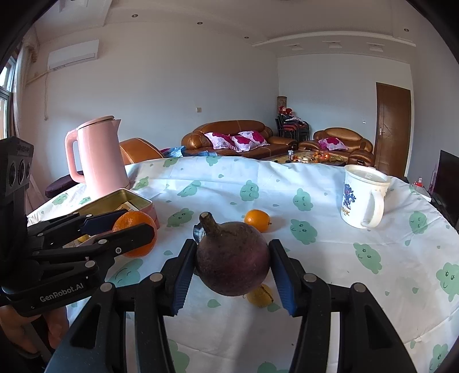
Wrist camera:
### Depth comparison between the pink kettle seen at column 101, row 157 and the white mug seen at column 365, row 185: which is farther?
the pink kettle

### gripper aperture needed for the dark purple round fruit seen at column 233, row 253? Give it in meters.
0.044 m

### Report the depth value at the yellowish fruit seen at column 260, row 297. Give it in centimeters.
15.1 cm

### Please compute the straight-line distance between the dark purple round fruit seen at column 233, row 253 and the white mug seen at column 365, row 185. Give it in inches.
10.0 in

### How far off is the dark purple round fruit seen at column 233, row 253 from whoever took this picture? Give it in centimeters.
9.2 cm

